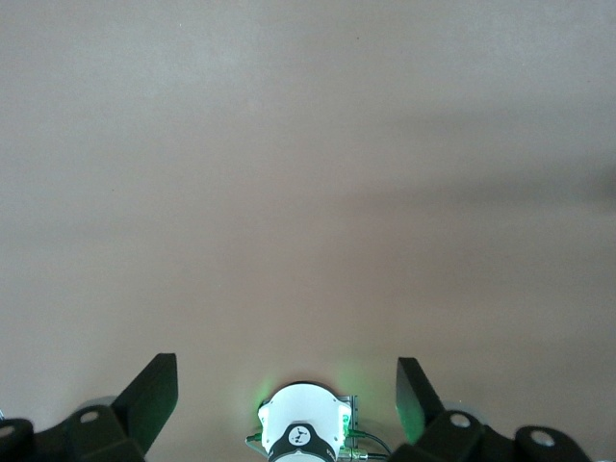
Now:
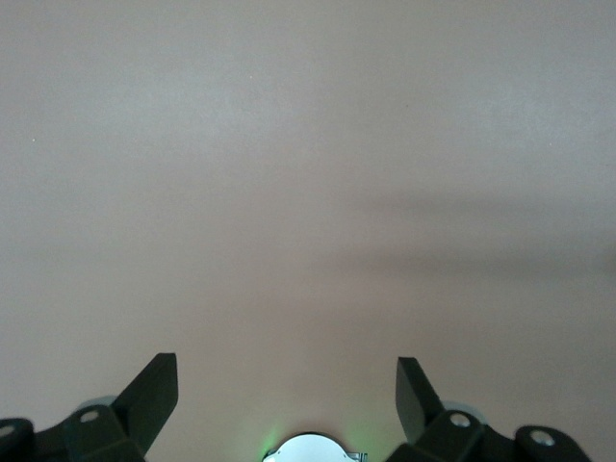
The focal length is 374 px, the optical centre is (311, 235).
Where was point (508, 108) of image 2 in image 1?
[473, 27]
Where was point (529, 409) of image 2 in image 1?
[514, 340]
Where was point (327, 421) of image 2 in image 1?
[316, 368]
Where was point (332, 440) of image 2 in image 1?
[322, 387]
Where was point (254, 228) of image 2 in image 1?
[215, 191]
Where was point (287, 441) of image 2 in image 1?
[280, 390]
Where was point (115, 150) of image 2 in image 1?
[57, 125]
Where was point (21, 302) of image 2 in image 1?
[3, 287]
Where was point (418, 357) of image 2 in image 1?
[398, 302]
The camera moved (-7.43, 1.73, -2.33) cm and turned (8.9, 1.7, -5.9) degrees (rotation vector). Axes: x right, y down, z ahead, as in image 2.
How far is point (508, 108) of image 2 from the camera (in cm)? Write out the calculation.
In image 1: (473, 27)
Lens distortion: small
With the camera's turn undone = (473, 27) rotated by (-8.9, -1.7, 5.9) degrees = (466, 115)
Disparity in x = 466 - 508 = -42 px
Pixels from centre = 466 - 311 = 155 px
Depth = (focal length * move right - pixels from centre * move ahead) / disparity = (374 * (-7.43) - 155 * (-2.33)) / (-42) = (-2778.82 - (-361.15)) / (-42) = -2417.67 / (-42) = 57.6 cm
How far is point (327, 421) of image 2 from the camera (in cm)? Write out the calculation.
In image 1: (316, 368)
Lens distortion: small
With the camera's turn undone = (316, 368) rotated by (-8.9, -1.7, 5.9) degrees = (287, 437)
Disparity in x = 287 - 327 = -40 px
Pixels from centre = 287 - 311 = -24 px
Depth = (focal length * move right - pixels from centre * move ahead) / disparity = (374 * (-7.43) - (-24) * (-2.33)) / (-40) = (-2778.82 - 55.92) / (-40) = -2834.74 / (-40) = 70.9 cm
